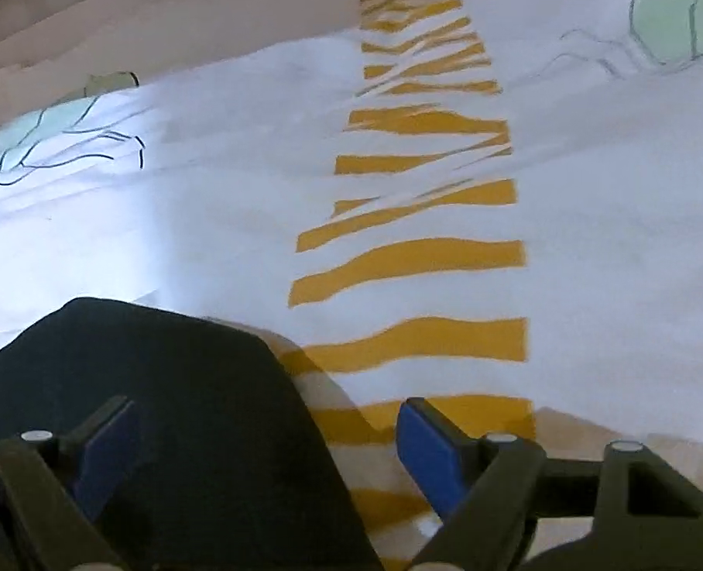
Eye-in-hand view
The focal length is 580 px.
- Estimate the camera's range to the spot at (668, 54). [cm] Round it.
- 30 cm
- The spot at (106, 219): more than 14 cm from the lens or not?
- yes
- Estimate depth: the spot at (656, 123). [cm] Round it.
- 25 cm
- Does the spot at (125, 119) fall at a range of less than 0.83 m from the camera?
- yes
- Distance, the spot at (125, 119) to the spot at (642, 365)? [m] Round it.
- 0.45 m
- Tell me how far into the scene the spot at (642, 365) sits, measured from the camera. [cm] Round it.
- 17 cm
